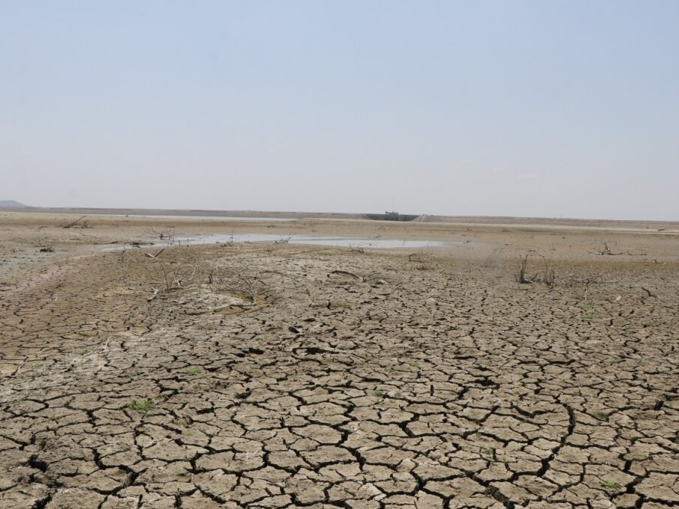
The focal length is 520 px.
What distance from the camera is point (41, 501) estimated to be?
9.22 ft

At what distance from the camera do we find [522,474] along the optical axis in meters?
3.09

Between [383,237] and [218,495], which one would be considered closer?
[218,495]

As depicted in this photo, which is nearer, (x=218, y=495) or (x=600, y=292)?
(x=218, y=495)

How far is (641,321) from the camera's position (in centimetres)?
682

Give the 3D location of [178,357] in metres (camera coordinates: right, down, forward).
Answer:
(-1.60, 1.03, 5.24)

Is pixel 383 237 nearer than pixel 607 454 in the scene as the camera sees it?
No

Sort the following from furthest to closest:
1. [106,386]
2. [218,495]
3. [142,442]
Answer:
[106,386] > [142,442] > [218,495]

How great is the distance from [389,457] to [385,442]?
184 mm

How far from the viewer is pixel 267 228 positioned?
27476 mm

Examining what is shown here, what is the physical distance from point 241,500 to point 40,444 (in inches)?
58.0

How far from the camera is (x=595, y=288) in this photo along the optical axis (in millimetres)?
9157

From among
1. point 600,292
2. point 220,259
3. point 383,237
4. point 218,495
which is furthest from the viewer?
point 383,237

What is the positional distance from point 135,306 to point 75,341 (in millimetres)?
1619

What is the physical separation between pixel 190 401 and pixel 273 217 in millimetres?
61182

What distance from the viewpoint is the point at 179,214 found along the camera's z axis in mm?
78132

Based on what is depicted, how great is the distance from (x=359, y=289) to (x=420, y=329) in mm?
2435

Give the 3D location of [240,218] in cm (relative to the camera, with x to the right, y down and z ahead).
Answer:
(-1110, -408, 5937)

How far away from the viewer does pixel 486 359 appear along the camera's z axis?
205 inches

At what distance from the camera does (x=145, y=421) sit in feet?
12.3

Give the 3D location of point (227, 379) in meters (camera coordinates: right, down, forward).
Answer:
(-0.98, 1.10, 4.63)

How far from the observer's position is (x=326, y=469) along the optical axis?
3175mm

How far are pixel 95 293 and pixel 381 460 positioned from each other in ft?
21.6
